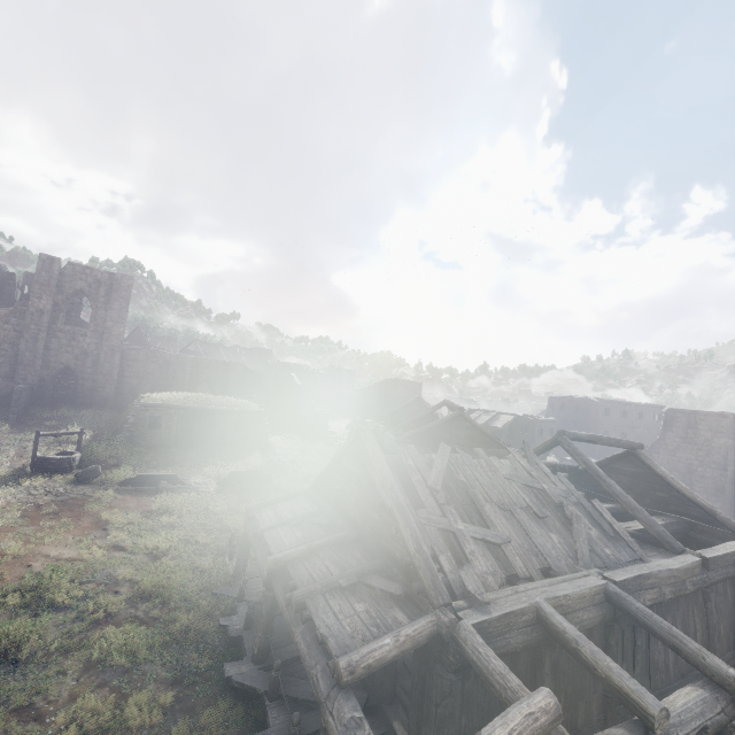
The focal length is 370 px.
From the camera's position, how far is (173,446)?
24625 millimetres

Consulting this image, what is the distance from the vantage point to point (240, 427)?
1405 inches

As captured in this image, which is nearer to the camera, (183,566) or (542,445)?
(183,566)

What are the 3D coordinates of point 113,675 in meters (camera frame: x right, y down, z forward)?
(-6.21, 7.53, 8.97)

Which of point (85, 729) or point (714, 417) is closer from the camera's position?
point (85, 729)

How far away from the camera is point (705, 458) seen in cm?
2977

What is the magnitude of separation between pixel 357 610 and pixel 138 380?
30039mm

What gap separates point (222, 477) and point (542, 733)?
782 inches

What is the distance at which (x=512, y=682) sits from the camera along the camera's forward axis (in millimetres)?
5938

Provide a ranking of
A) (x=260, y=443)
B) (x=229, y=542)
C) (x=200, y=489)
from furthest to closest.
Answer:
(x=260, y=443)
(x=200, y=489)
(x=229, y=542)

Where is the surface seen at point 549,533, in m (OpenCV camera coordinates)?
(5.19, 4.73, 10.47)

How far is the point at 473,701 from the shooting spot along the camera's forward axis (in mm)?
7078

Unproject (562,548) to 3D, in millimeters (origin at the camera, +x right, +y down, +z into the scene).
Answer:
(5363, 4983, 10125)

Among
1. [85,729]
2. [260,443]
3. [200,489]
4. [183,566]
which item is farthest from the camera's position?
[260,443]

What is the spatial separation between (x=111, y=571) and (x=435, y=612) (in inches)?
470

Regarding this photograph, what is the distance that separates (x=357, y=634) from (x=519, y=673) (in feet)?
11.6

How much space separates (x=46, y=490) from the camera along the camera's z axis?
17.2 meters

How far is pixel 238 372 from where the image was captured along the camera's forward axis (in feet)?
115

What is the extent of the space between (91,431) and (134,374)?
7.76 meters

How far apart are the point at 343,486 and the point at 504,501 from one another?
5073 mm

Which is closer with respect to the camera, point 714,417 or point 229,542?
point 229,542

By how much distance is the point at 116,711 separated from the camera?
26.2 feet

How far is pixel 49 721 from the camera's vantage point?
7.45m
